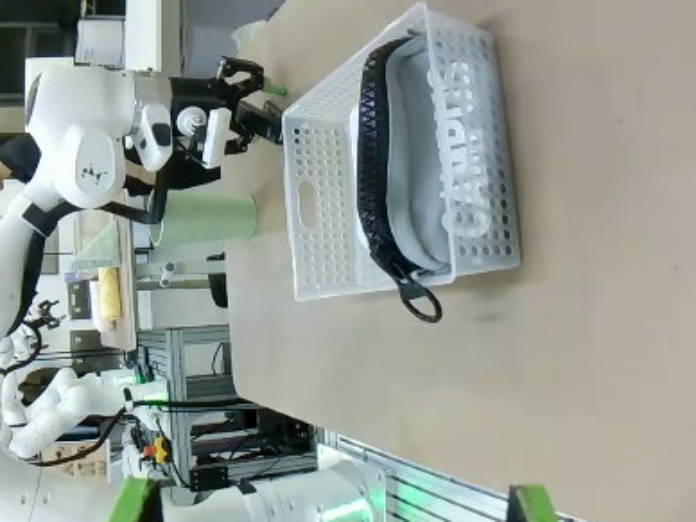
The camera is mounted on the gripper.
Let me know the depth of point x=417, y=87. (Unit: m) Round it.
0.50 meters
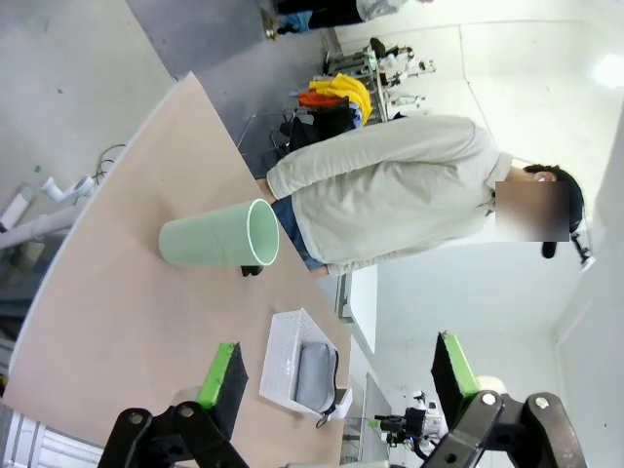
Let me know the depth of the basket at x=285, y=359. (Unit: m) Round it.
0.73 meters
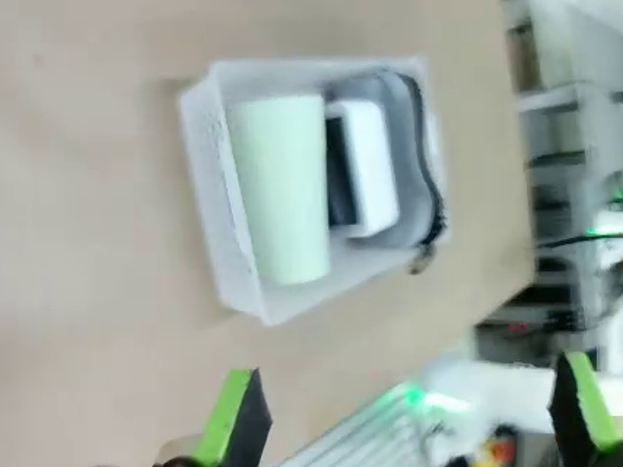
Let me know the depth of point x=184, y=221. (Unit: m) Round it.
0.46 meters
